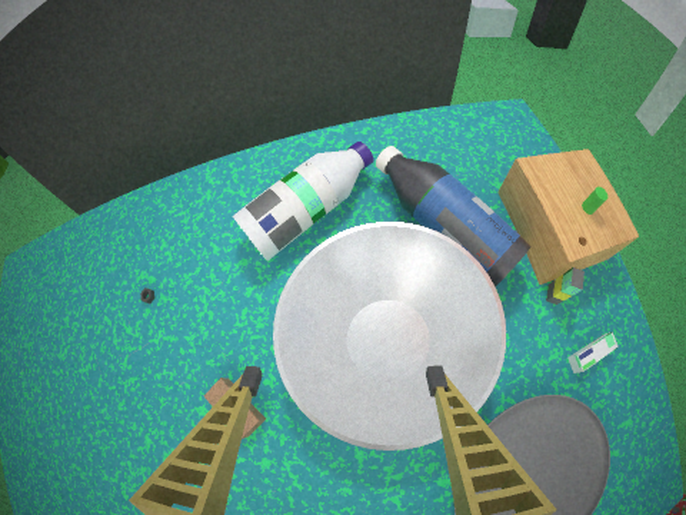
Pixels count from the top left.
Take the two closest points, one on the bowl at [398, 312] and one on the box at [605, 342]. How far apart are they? about 10.9 centimetres
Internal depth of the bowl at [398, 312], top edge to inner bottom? about 5.8 centimetres
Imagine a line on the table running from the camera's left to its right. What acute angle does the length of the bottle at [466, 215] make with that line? about 50°
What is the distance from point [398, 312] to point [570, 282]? about 17.0 centimetres
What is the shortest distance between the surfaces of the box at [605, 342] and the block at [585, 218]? about 8.0 centimetres
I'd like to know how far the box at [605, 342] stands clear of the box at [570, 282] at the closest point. about 5.7 centimetres
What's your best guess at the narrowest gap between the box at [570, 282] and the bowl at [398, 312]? about 8.3 centimetres
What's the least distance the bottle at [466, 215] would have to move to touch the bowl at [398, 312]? about 1.8 centimetres
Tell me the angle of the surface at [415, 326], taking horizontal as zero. about 0°
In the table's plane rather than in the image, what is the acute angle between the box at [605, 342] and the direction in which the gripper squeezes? about 18°
